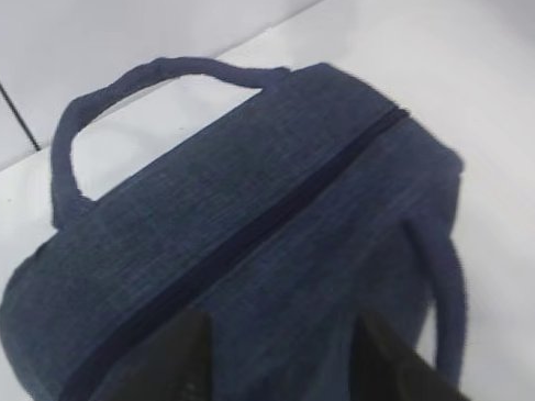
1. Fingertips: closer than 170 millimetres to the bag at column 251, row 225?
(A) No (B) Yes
(B) Yes
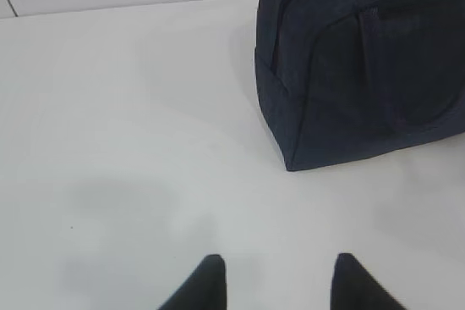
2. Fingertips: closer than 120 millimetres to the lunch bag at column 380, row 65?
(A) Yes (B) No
(B) No
